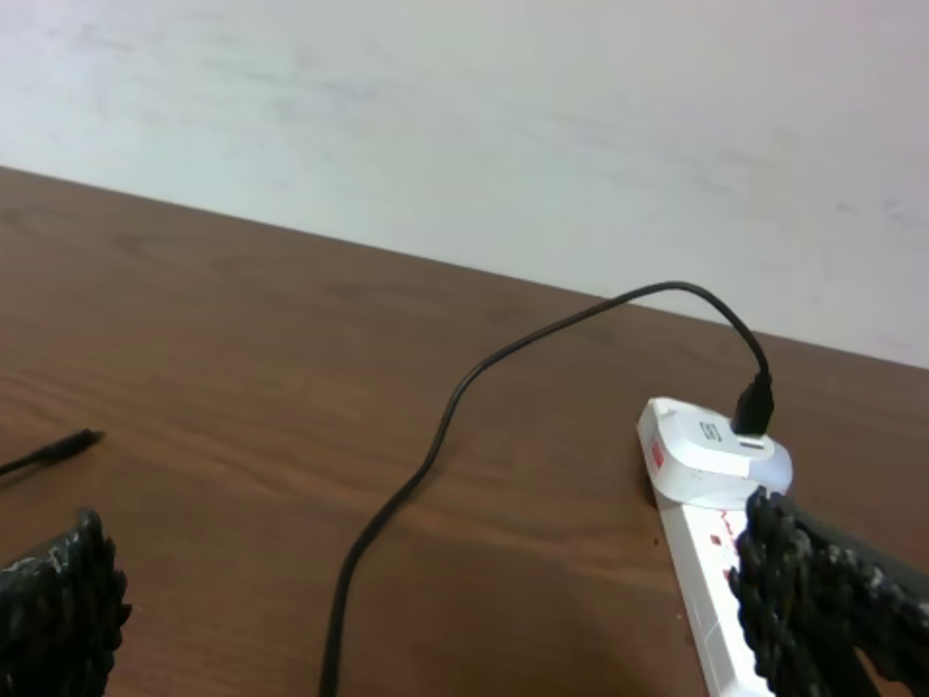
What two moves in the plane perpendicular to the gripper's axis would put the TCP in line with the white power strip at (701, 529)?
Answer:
You'd move 146 mm right and 148 mm down.
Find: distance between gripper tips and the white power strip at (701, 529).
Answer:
277 mm away.
